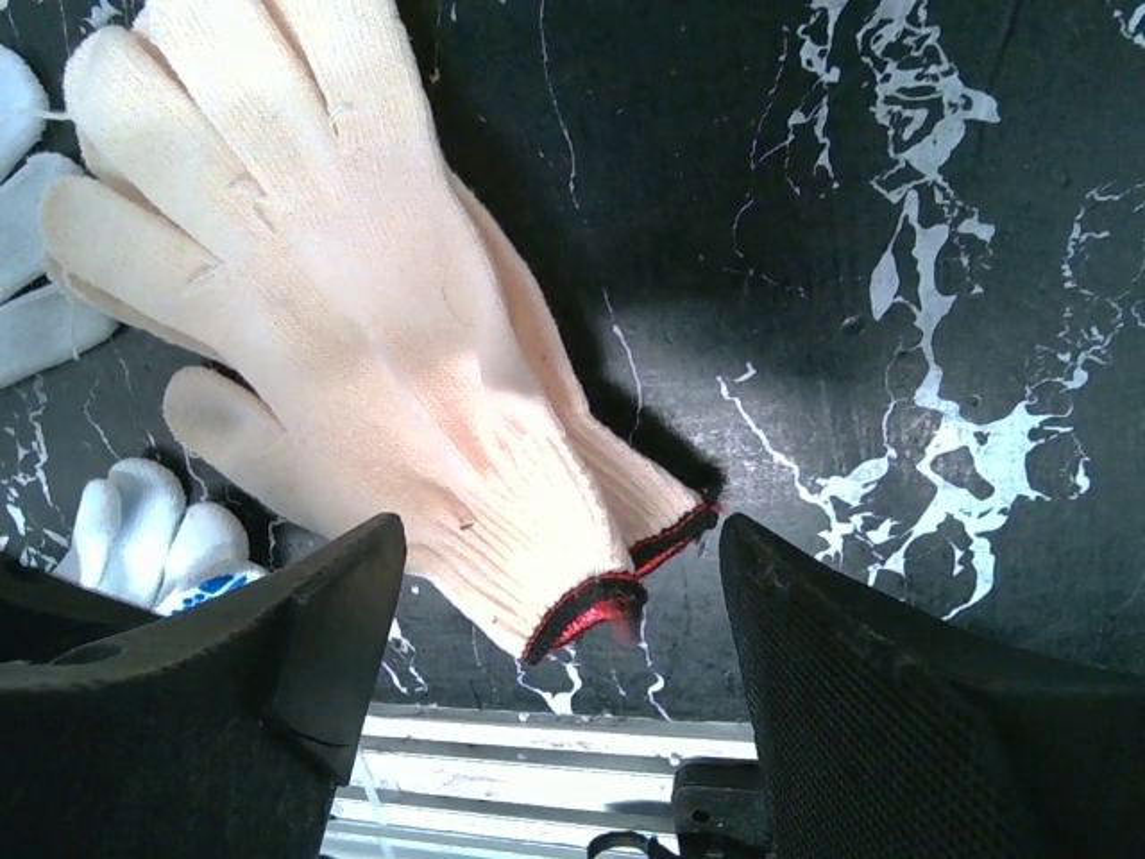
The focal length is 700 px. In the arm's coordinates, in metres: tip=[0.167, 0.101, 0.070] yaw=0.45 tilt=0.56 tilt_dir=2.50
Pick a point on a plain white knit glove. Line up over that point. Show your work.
Plain white knit glove: pixel (45, 326)
Spot straight below the gripper: (612, 449)
Error right in the image: about -0.199 m
Error up in the image: about 0.020 m
Image right, in the arm's axes = (cos(yaw), sin(yaw)) = (cos(0.45), sin(0.45)) = (0.900, 0.435)
Image up, in the arm's axes = (-sin(yaw), cos(yaw)) = (-0.435, 0.900)
Move = error right * image right + error up * image up = -0.199 * (0.900, 0.435) + 0.020 * (-0.435, 0.900) = (-0.188, -0.069) m
Goal = tip + move = (0.167, 0.101) + (-0.188, -0.069) = (-0.021, 0.032) m
Distance to move = sqrt((-0.188)^2 + (-0.069)^2) = 0.200 m
Lined up already (within 0.02 m)? 0.200 >= 0.02, so no
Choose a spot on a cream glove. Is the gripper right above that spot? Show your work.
Cream glove: pixel (312, 251)
Spot straight below the gripper: (612, 449)
Error right in the image: about -0.084 m
Error up in the image: about 0.049 m
Image right, in the arm's axes = (cos(yaw), sin(yaw)) = (cos(0.45), sin(0.45)) = (0.900, 0.435)
Image up, in the arm's axes = (-sin(yaw), cos(yaw)) = (-0.435, 0.900)
Move = error right * image right + error up * image up = -0.084 * (0.900, 0.435) + 0.049 * (-0.435, 0.900) = (-0.097, 0.008) m
Goal = tip + move = (0.167, 0.101) + (-0.097, 0.008) = (0.070, 0.109) m
Distance to move = sqrt((-0.097)^2 + 0.008^2) = 0.097 m
Lined up (within 0.02 m)? 0.097 >= 0.02, so no
